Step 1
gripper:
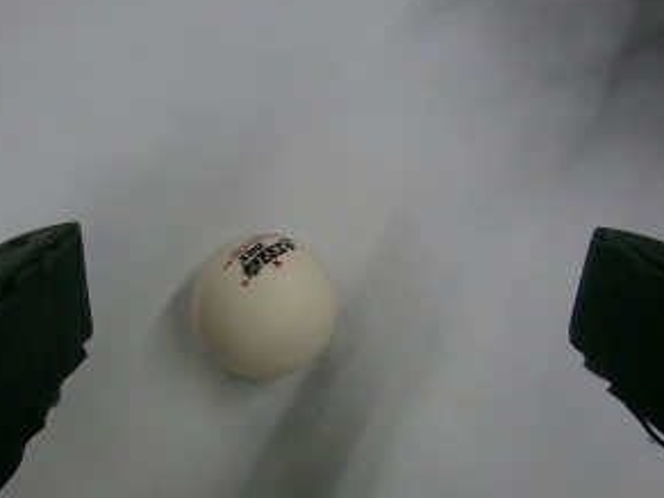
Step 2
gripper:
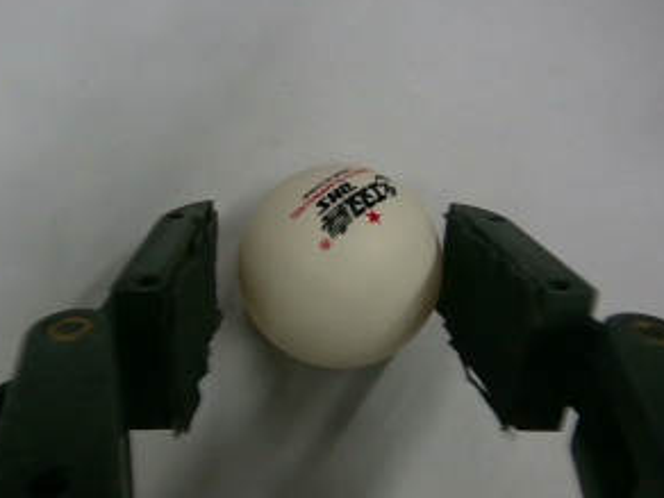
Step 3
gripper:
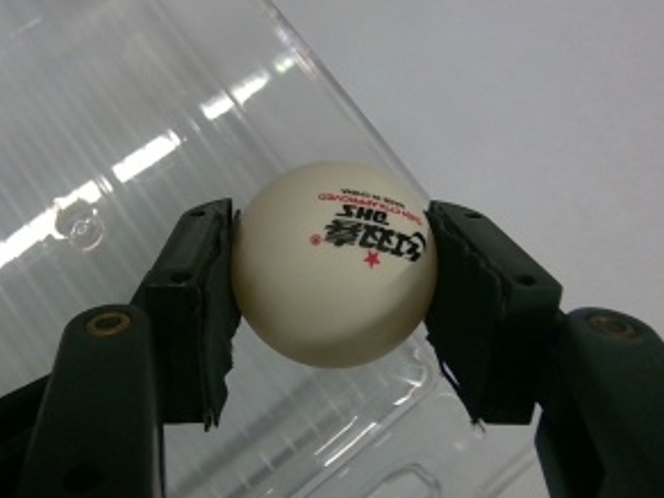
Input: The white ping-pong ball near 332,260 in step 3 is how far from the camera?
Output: I'd say 8.7 cm.
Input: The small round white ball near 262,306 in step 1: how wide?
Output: About 3.7 cm, judging by the image.
